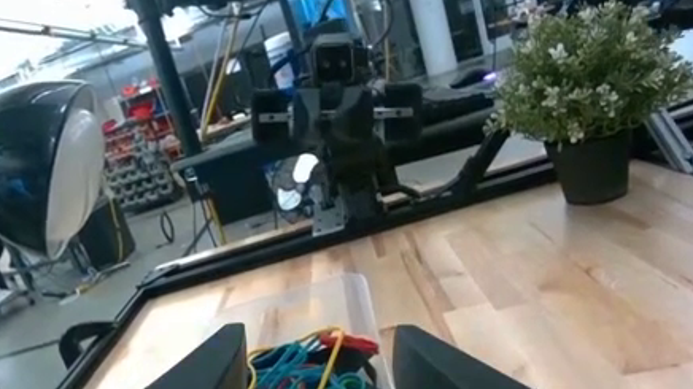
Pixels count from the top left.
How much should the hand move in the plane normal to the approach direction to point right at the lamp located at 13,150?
Left: 17.1cm, then up: 1.0cm
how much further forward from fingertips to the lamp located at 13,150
Roughly 22.1cm
